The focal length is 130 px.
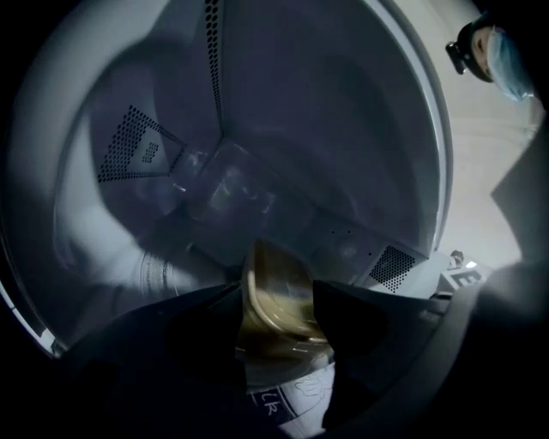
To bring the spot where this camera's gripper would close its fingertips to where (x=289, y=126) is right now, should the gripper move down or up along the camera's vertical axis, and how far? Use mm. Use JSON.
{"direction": "up", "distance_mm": 156}

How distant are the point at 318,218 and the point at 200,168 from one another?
286mm

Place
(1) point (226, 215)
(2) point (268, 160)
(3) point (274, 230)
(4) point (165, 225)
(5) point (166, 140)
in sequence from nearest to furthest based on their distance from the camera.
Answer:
(5) point (166, 140)
(4) point (165, 225)
(2) point (268, 160)
(1) point (226, 215)
(3) point (274, 230)

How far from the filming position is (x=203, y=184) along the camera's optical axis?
0.236 m

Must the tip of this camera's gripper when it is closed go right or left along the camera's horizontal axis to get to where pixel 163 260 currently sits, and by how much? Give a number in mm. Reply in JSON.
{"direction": "left", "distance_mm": 126}

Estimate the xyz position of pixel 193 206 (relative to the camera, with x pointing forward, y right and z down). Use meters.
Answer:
(0.236, -0.168, -0.025)

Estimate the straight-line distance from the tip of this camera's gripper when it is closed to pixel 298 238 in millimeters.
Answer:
232

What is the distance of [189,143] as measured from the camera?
15.4 cm

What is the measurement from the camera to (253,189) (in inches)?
11.14

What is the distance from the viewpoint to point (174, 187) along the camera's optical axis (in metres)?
0.177

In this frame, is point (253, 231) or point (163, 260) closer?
point (163, 260)

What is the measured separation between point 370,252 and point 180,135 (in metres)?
0.319

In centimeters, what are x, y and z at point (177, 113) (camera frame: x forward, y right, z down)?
(7.8, -8.6, -9.2)

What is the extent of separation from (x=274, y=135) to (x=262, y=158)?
0.301ft

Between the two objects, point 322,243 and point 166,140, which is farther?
point 322,243

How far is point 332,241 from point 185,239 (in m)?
0.263

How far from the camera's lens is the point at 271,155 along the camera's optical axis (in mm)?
220

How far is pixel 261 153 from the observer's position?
227mm

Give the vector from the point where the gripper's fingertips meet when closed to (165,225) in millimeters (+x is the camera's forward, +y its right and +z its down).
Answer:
(40, -164, -44)

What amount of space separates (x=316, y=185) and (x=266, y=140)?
4.68 inches

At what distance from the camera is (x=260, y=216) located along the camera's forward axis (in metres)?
0.302

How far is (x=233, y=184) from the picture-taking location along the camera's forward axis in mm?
266

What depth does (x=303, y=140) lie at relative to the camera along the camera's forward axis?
13.8 centimetres

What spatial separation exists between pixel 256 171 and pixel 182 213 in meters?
0.173

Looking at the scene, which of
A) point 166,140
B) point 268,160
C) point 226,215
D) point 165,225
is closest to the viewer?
point 166,140

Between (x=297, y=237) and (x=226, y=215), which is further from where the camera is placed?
(x=297, y=237)

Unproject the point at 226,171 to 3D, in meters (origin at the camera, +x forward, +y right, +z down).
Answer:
(0.251, -0.105, -0.099)
